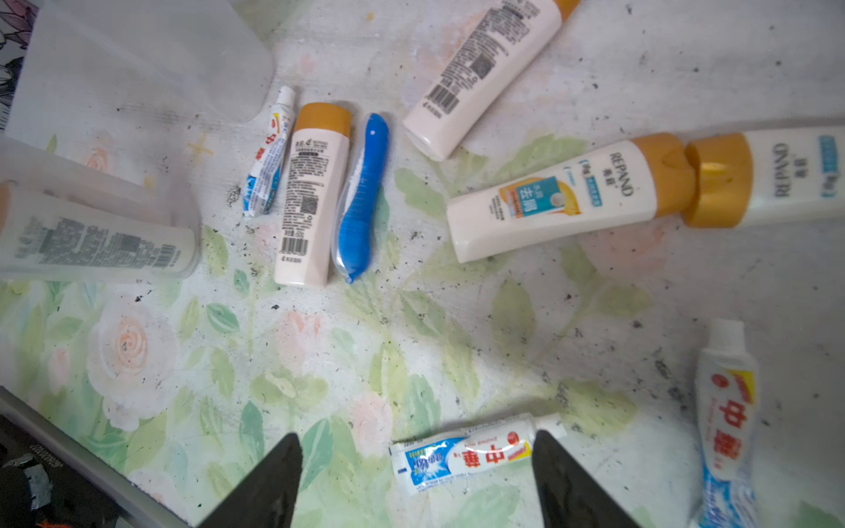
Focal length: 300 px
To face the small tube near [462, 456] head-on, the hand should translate 2.6 centimetres right and 7.3 centimetres down.
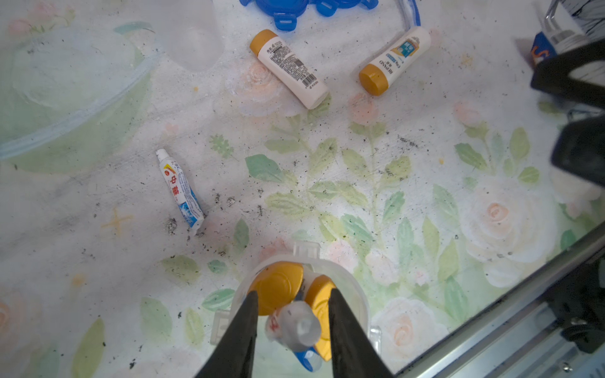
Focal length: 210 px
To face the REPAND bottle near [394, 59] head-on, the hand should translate 13.6 centimetres right and 9.9 centimetres up.
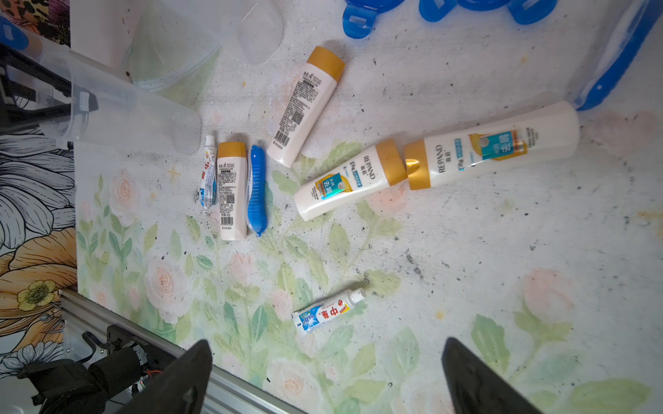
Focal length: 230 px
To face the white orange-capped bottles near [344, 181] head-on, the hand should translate 1.8 centimetres right and 1.1 centimetres up.
